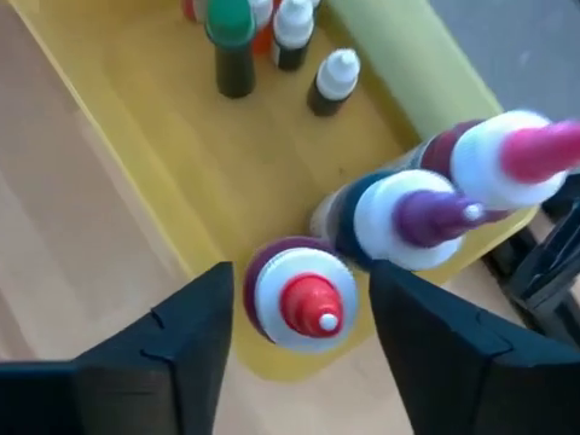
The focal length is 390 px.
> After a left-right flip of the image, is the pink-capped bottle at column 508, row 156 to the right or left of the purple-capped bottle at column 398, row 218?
Left
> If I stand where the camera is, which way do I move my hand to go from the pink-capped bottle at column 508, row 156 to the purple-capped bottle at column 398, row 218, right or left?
Left
